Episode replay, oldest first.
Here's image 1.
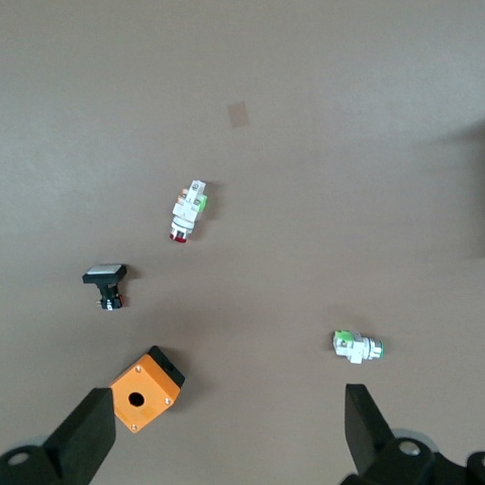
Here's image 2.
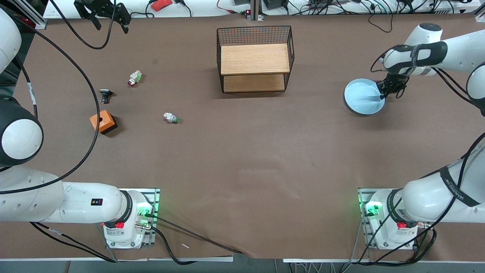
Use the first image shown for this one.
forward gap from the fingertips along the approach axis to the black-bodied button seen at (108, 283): 35.9 cm.
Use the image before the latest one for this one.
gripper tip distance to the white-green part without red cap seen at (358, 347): 38.2 cm.
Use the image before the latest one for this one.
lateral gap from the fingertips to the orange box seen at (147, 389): Left 13.5 cm.
